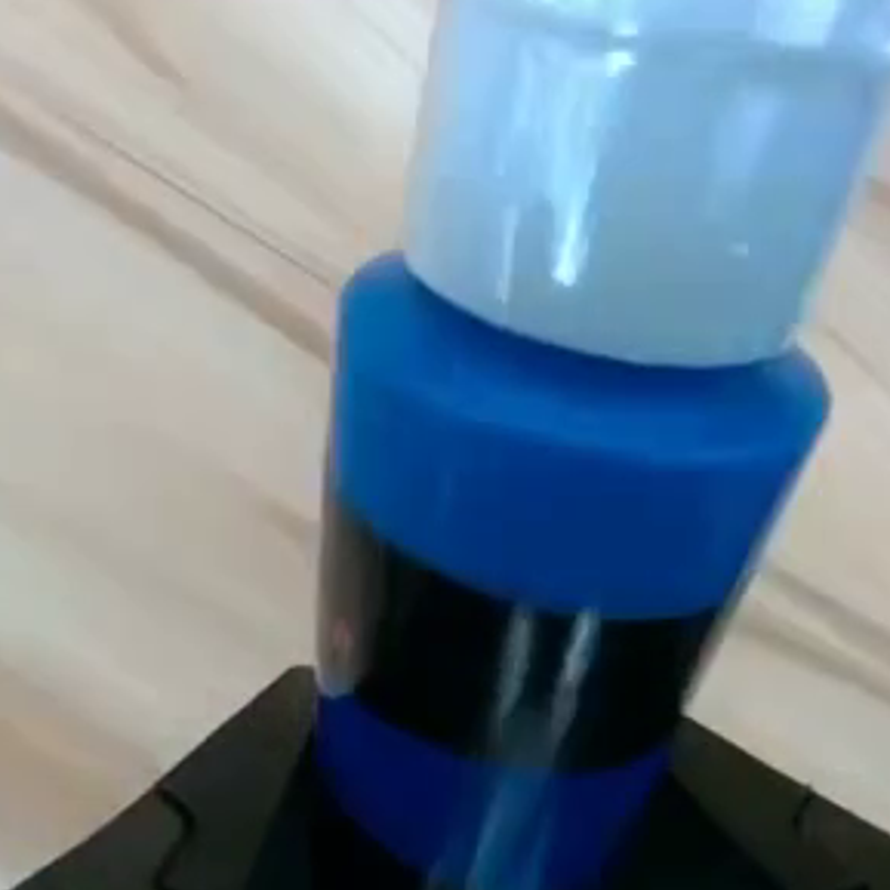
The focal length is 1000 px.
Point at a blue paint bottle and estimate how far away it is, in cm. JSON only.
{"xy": [583, 392], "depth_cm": 6.2}
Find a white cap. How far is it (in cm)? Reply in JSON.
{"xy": [651, 106], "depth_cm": 6.3}
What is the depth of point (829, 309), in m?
0.161
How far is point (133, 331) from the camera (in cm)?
16.6
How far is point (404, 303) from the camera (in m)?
0.068
